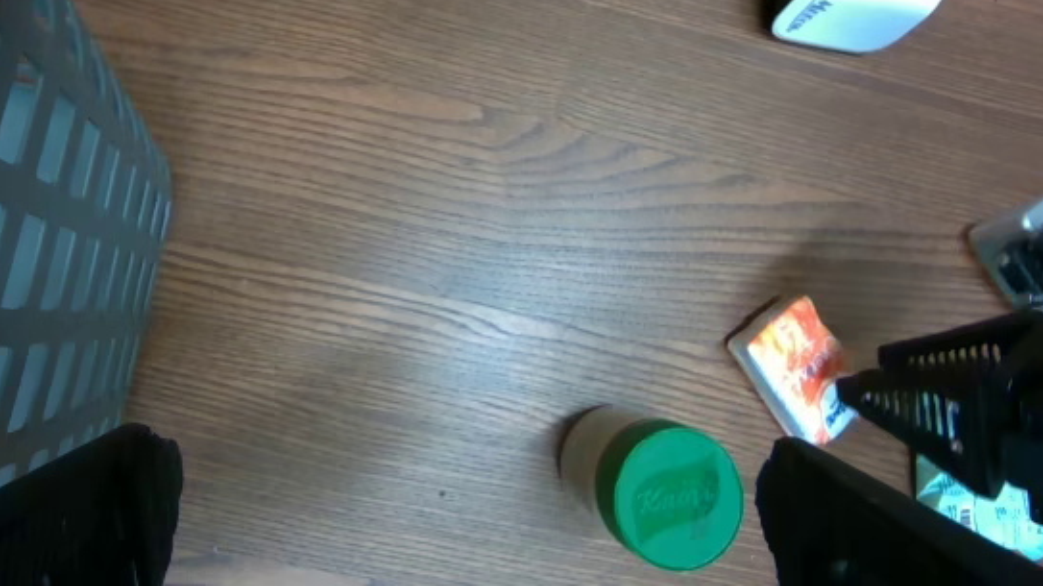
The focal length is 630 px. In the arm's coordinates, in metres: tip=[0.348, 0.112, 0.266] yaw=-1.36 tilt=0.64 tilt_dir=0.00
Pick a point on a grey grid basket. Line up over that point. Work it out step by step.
Grey grid basket: pixel (8, 202)
Where the gripper would land: (389, 376)
Offset right in the picture ~ -0.103 m
Offset up in the picture ~ 0.052 m
Picture right, in the arm's axes = (cos(yaw), sin(yaw)) = (cos(-1.36), sin(-1.36)) = (0.209, -0.978)
Picture up, in the arm's axes = (-sin(yaw), cos(yaw)) = (0.978, 0.209)
Move = offset right * picture right + offset up * picture up = -0.103 * (0.209, -0.978) + 0.052 * (0.978, 0.209) = (0.029, 0.112) m
New position = tip + move = (0.348, 0.112) + (0.029, 0.112) = (0.377, 0.224) m
Distance to move = sqrt(0.029**2 + 0.112**2) = 0.116 m
Lined up to begin with (within 0.02 m)? 0.116 >= 0.02, so no
